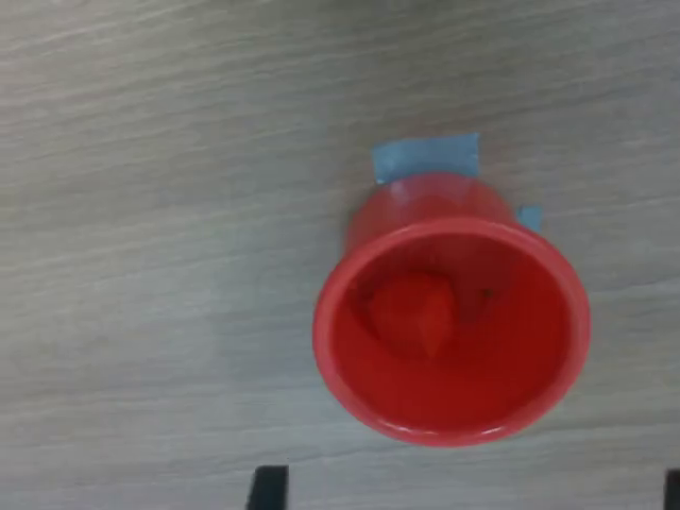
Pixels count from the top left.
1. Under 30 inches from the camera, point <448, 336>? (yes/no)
yes
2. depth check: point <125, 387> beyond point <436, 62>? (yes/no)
yes
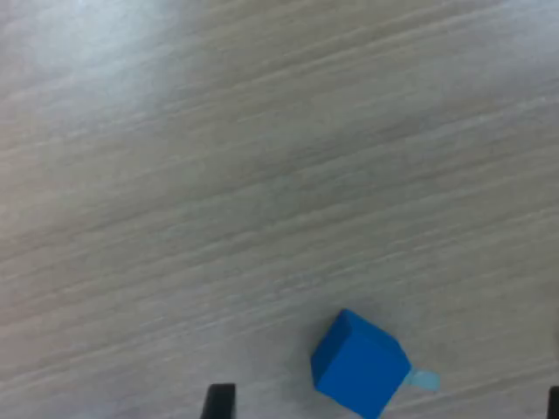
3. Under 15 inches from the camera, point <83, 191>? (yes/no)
yes
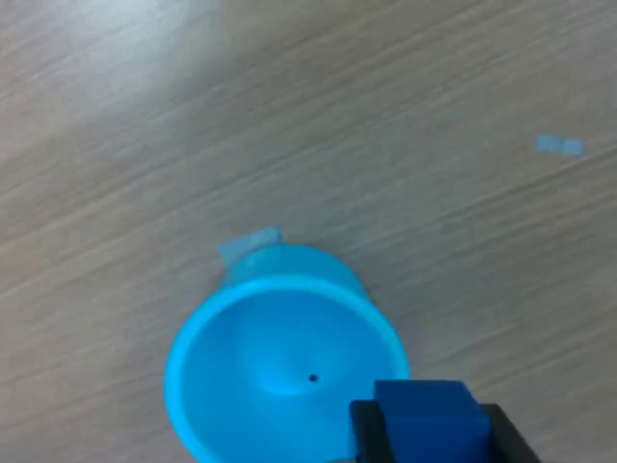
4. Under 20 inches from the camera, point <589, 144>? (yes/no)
yes
